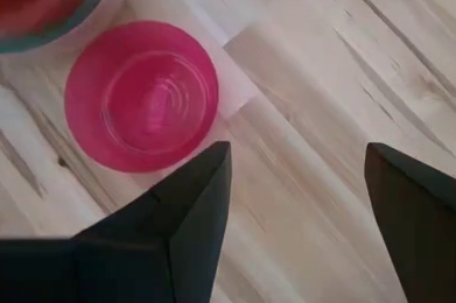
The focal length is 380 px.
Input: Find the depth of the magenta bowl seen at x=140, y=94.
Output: Approximately 0.329 metres.
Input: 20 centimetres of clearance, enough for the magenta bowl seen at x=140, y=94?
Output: Yes
